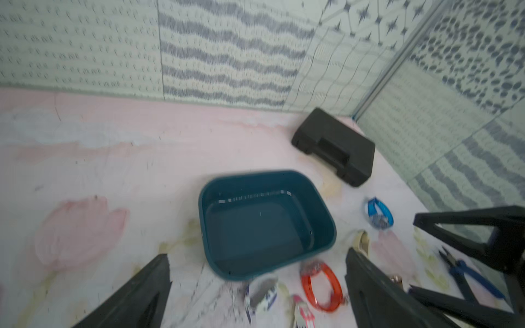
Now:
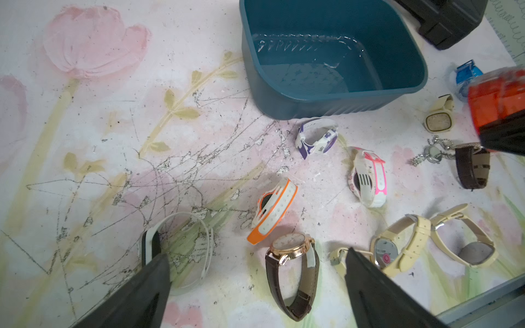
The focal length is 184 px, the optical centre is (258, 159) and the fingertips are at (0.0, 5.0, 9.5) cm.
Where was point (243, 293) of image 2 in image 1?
out of view
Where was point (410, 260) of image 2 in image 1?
out of view
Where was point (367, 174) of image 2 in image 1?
out of view
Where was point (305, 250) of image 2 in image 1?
out of view
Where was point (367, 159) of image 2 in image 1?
[301, 316]
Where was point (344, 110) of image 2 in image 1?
[282, 265]
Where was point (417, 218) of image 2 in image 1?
out of view
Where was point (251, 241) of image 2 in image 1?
out of view
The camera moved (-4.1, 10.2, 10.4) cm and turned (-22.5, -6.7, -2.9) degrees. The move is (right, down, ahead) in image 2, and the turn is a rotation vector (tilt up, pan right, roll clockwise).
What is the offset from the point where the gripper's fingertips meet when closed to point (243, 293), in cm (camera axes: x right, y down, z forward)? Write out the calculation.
Match in image 1: out of view, so can't triangulate
Depth ≈ 18.3 cm
Right of the camera ≈ -1.5 cm
Down from the camera ≈ 12.4 cm
Offset = (right, down, depth) − fingertips = (-1.5, 12.4, 18.3) − (0.0, 5.0, 9.5) = (-1.5, 7.4, 8.8) cm
Between the fingers? no
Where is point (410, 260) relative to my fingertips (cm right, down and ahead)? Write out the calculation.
Match in image 1: out of view, so can't triangulate
Depth ≈ 19.5 cm
Right of the camera ≈ 16.1 cm
Down from the camera ≈ 10.1 cm
Offset = (right, down, depth) − fingertips = (16.1, 10.1, 19.5) − (0.0, 5.0, 9.5) = (16.1, 5.1, 10.0) cm
Between the fingers? no
